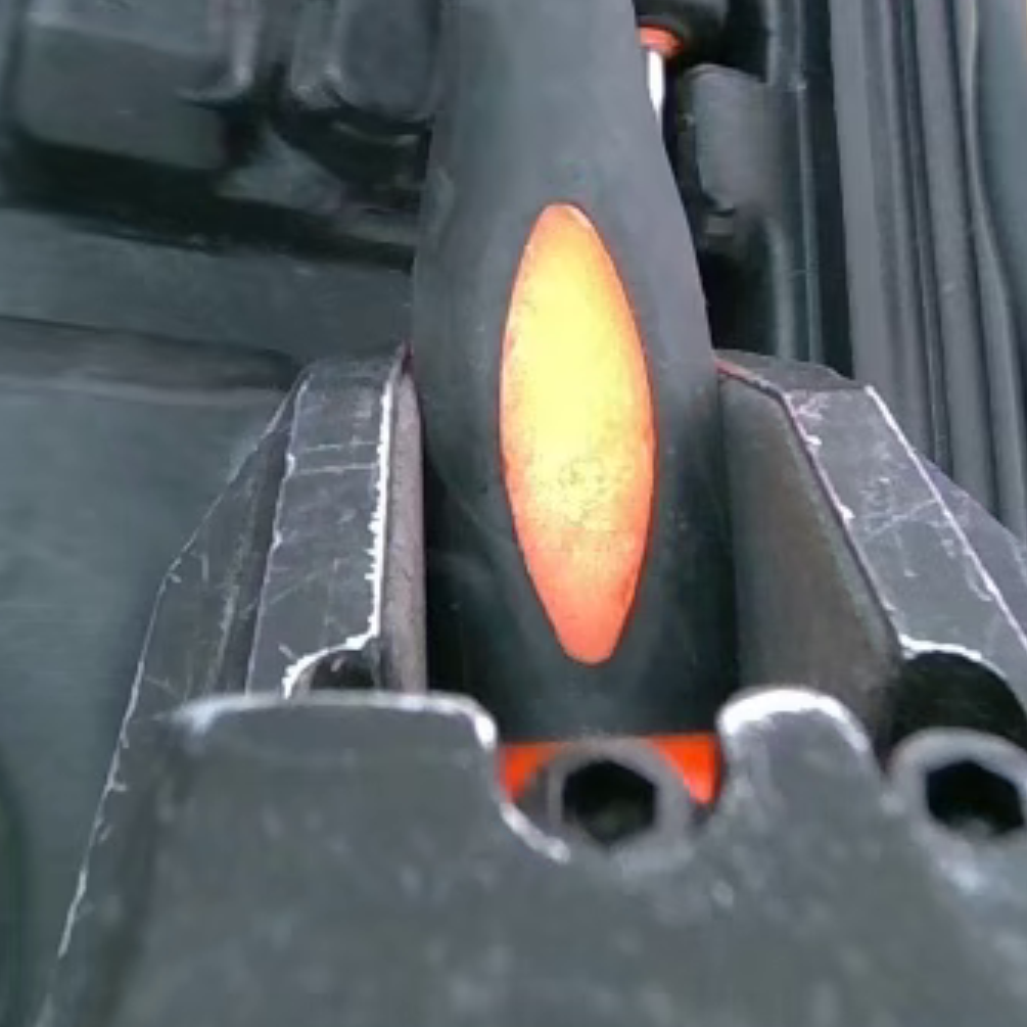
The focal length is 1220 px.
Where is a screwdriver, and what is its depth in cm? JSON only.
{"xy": [534, 360], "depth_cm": 8.5}
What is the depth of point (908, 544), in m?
0.068
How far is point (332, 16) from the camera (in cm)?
12.3
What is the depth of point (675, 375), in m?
0.086
